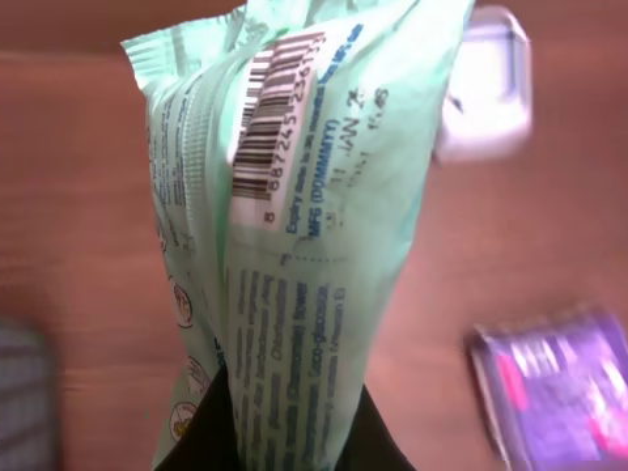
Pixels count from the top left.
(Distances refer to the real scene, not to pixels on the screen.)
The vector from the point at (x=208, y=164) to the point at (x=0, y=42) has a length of 25 inches.
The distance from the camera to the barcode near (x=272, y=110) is 3 inches.
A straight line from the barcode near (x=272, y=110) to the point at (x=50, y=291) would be 19 inches long.
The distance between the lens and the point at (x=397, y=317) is 19 inches.
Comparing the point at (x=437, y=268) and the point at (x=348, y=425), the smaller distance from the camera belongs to the point at (x=348, y=425).
